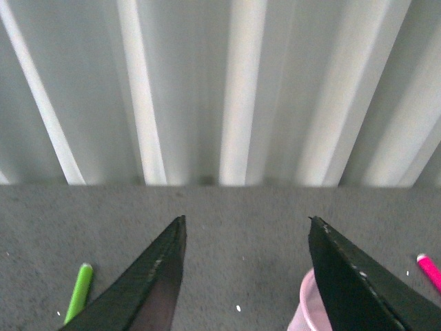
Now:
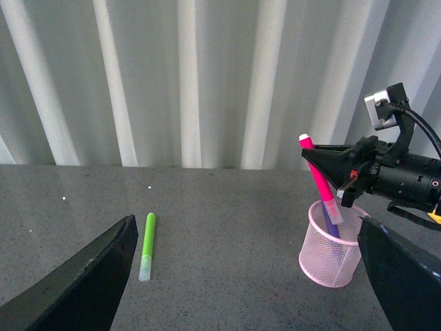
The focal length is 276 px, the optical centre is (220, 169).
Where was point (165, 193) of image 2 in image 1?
[113, 226]
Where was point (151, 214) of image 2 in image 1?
[86, 267]
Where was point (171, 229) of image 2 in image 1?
hidden
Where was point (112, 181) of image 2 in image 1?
[48, 207]
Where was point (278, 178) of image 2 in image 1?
[264, 198]
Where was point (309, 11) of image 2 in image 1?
out of view
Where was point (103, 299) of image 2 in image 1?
on the gripper
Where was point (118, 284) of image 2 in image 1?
on the gripper
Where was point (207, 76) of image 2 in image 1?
[163, 69]
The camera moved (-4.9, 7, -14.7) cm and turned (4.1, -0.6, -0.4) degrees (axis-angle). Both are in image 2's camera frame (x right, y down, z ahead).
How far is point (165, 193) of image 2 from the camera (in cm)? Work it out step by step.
In image 1: (113, 226)
Lens distortion: small
Without the rotation = (113, 226) rotated by (-4.1, 0.6, 0.4) degrees = (114, 246)
Shift in y = 246 - 193 = 53 px
Pixels from centre = 246 - 169 = 77 px
Depth = (focal length × move down - pixels from centre × move ahead) / shift = (276 × 7 - 77 × (-14.7)) / 53 = (1932 - (-1131.9)) / 53 = 3063.9 / 53 = 57.8 cm
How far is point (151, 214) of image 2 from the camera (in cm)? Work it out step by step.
In image 1: (86, 267)
Lens distortion: small
Without the rotation = (86, 267) rotated by (-4.1, 0.6, 0.4) degrees = (85, 288)
Shift in y = 288 - 214 = 74 px
Pixels from centre = 288 - 169 = 119 px
Depth = (focal length × move down - pixels from centre × move ahead) / shift = (276 × 7 - 119 × (-14.7)) / 74 = (1932 - (-1749.3)) / 74 = 3681.3 / 74 = 49.7 cm
